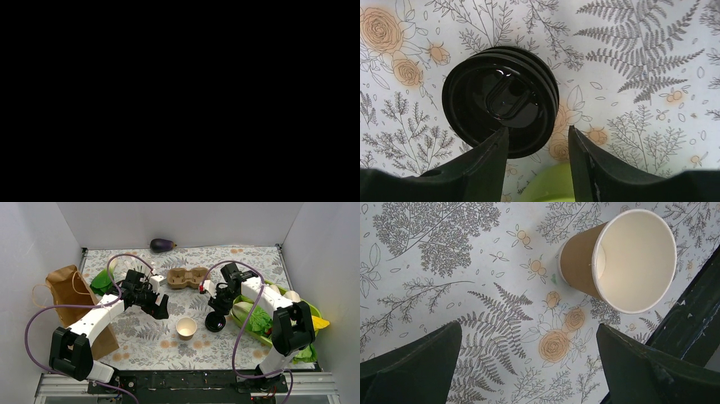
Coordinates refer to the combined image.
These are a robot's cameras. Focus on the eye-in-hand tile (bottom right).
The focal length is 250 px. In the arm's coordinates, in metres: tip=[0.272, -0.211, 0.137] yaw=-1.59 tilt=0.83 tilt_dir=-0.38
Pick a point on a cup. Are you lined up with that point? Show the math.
Cup: pixel (621, 260)
Where the gripper would land, going straight down: (490, 304)
Error right in the image: about 0.143 m
Error up in the image: about 0.048 m
Image right, in the arm's axes = (cos(yaw), sin(yaw)) = (cos(-1.59), sin(-1.59)) = (-0.019, -1.000)
Image up, in the arm's axes = (-sin(yaw), cos(yaw)) = (1.000, -0.019)
Move = error right * image right + error up * image up = 0.143 * (-0.019, -1.000) + 0.048 * (1.000, -0.019) = (0.045, -0.144) m
New position = tip + move = (0.272, -0.211) + (0.045, -0.144) = (0.317, -0.355) m
Length of the move = sqrt(0.045^2 + (-0.144)^2) = 0.151 m
Lined up (within 0.02 m)? 0.151 >= 0.02, so no
